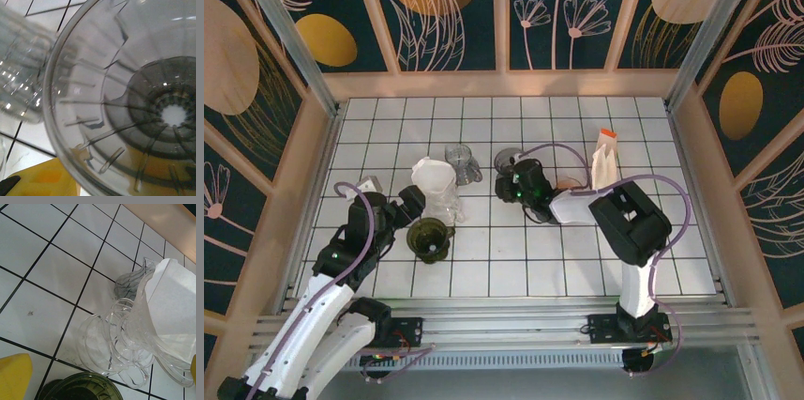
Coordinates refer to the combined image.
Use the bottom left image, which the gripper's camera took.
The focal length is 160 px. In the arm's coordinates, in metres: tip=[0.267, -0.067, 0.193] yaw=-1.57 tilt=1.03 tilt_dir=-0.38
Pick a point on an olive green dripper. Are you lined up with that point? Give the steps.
Olive green dripper: pixel (80, 387)
Going straight down, the gripper lands at: (44, 373)
Gap right in the image: about 0.035 m
Gap up in the image: about -0.016 m
Image right, in the arm's axes = (cos(yaw), sin(yaw)) = (cos(-1.57), sin(-1.57)) = (0.001, -1.000)
Image up, in the arm's axes = (-sin(yaw), cos(yaw)) = (1.000, 0.001)
Move = gap right * image right + gap up * image up = 0.035 * (0.001, -1.000) + (-0.016) * (1.000, 0.001) = (-0.016, -0.035) m
New position = tip + move = (0.267, -0.067) + (-0.016, -0.035) = (0.251, -0.102) m
Distance to move = sqrt((-0.016)^2 + (-0.035)^2) = 0.038 m
Lined up (within 0.02 m)? 0.038 >= 0.02, so no
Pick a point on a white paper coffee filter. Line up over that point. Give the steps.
White paper coffee filter: pixel (183, 305)
Going straight down, the gripper lands at: (44, 373)
Gap right in the image: about 0.105 m
Gap up in the image: about 0.068 m
Image right, in the arm's axes = (cos(yaw), sin(yaw)) = (cos(-1.57), sin(-1.57)) = (0.001, -1.000)
Image up, in the arm's axes = (-sin(yaw), cos(yaw)) = (1.000, 0.001)
Move = gap right * image right + gap up * image up = 0.105 * (0.001, -1.000) + 0.068 * (1.000, 0.001) = (0.068, -0.105) m
New position = tip + move = (0.267, -0.067) + (0.068, -0.105) = (0.335, -0.172) m
Distance to move = sqrt(0.068^2 + (-0.105)^2) = 0.125 m
Lined up before the move (within 0.02 m)? 0.125 >= 0.02, so no
